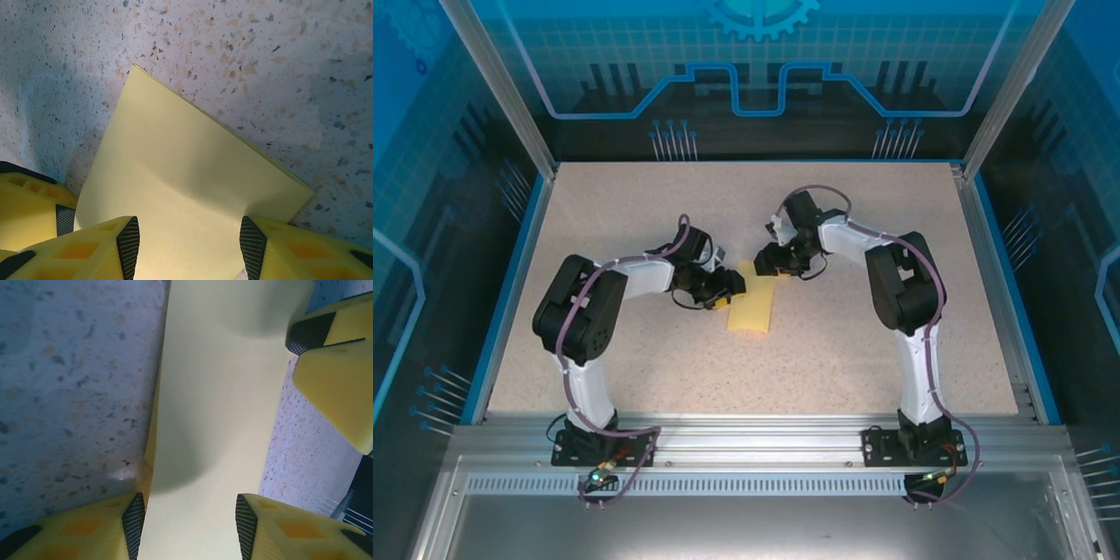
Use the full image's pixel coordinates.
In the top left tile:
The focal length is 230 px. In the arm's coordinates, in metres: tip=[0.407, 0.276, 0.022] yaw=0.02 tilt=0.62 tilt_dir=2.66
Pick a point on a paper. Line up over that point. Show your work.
Paper: at (186, 175)
Where the gripper would land: (204, 215)
Offset right in the image ≈ -0.009 m
Offset up in the image ≈ 0.017 m
Image right, in the arm's axes = (cos(yaw), sin(yaw)) = (cos(0.02), sin(0.02)) = (1.000, 0.020)
Image up, in the arm's axes = (-sin(yaw), cos(yaw)) = (-0.020, 1.000)
Move = offset right × image right + offset up × image up = -0.009 × (1.000, 0.020) + 0.017 × (-0.020, 1.000) = (-0.009, 0.017) m
Goal = tip + move = (0.407, 0.276) + (-0.009, 0.017) = (0.398, 0.293) m
Distance to move = √((-0.009)² + 0.017²) = 0.019 m
Already lined up (within 0.02 m)? 0.019 < 0.02, so yes
